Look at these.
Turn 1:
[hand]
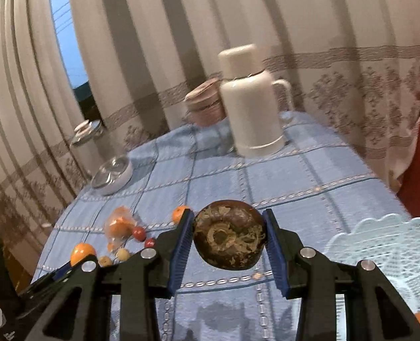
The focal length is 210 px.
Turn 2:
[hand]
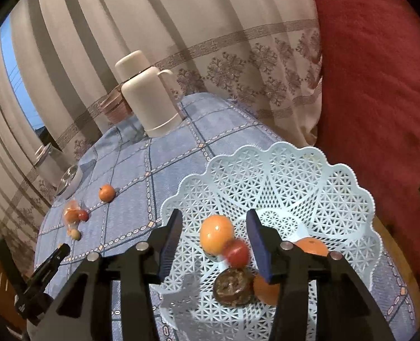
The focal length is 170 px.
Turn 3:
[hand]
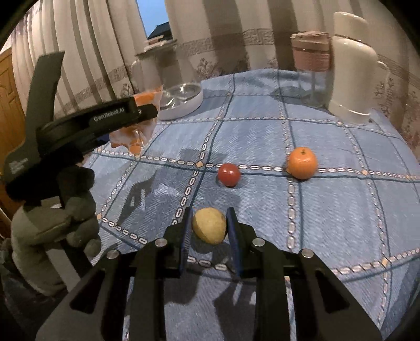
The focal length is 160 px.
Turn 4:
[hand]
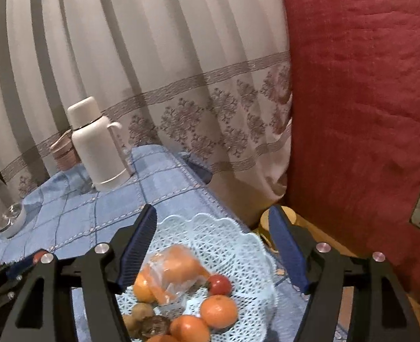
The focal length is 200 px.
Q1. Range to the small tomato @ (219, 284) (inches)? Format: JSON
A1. {"value_in": 7.9}

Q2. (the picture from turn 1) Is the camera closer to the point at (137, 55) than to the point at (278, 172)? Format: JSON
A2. {"value": false}

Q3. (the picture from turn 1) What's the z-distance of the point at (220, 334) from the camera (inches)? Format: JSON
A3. {"value_in": 7.2}

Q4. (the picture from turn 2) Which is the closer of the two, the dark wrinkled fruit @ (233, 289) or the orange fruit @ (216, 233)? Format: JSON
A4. {"value": "dark wrinkled fruit"}

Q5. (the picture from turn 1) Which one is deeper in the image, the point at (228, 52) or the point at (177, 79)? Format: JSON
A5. {"value": "point at (177, 79)"}

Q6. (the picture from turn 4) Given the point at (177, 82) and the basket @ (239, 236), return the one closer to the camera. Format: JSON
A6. {"value": "basket @ (239, 236)"}

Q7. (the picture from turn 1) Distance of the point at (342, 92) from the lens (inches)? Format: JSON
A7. {"value_in": 23.6}

